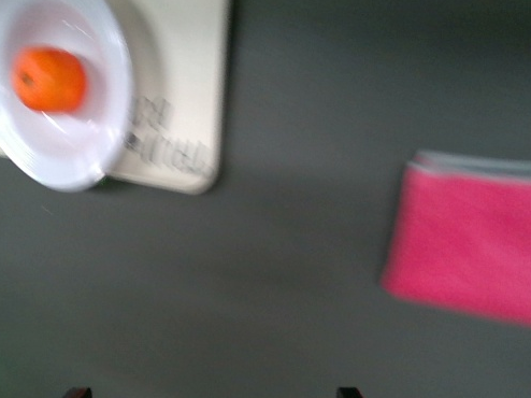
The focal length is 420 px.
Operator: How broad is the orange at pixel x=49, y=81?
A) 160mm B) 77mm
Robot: B)
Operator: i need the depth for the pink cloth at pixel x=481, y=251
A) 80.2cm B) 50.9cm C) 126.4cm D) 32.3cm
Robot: D)
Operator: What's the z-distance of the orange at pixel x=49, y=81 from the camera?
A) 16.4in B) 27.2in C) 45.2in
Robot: A)
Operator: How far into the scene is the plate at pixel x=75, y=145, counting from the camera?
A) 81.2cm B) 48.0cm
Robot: B)
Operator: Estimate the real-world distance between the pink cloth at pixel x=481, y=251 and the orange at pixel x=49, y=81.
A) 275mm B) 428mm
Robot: B)
